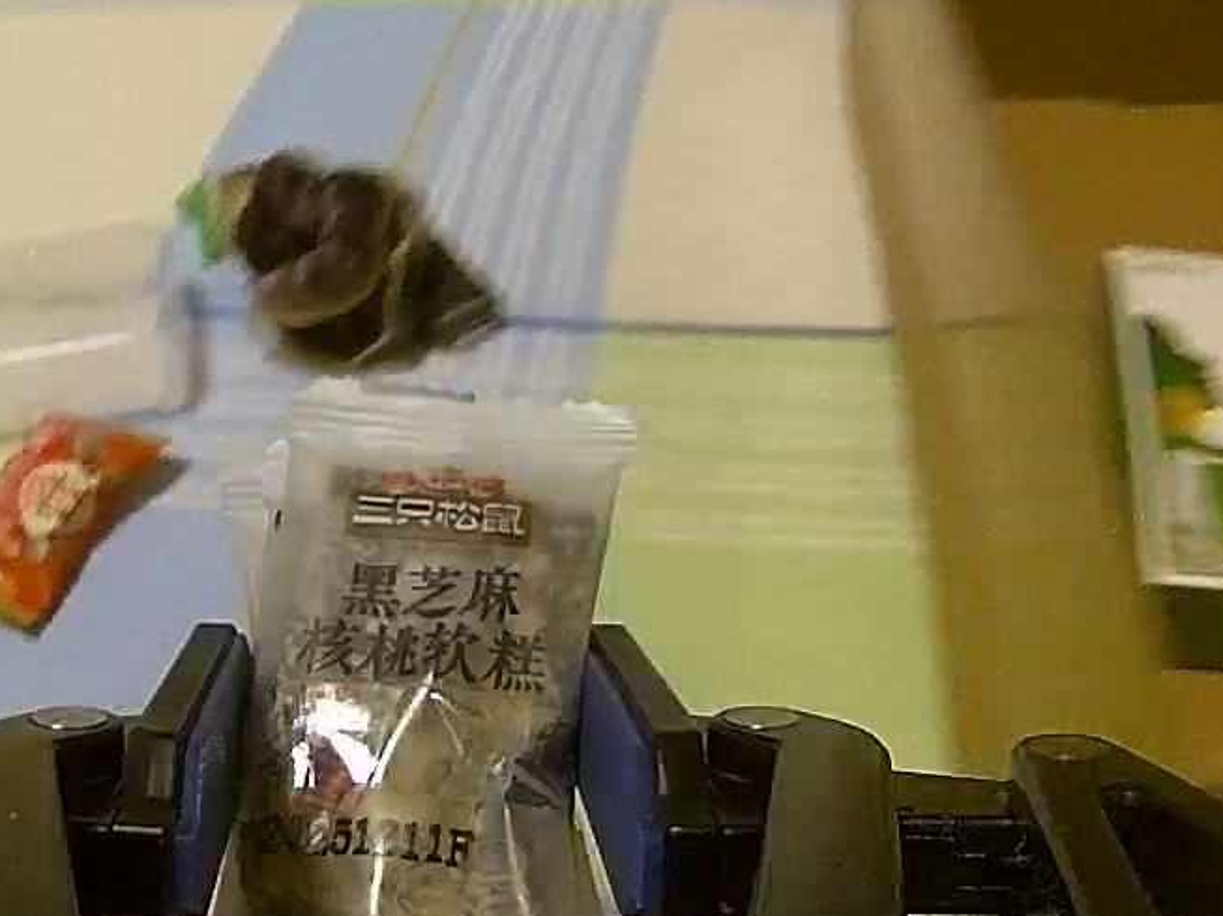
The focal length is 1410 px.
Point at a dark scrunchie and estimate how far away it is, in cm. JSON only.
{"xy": [336, 261], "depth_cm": 39.5}
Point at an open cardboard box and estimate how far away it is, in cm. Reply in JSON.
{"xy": [1010, 225], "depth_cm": 22.0}
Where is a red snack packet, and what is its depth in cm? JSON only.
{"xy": [36, 514], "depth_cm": 36.4}
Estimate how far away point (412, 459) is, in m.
0.149
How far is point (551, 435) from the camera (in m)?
0.150
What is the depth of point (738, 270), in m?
0.417
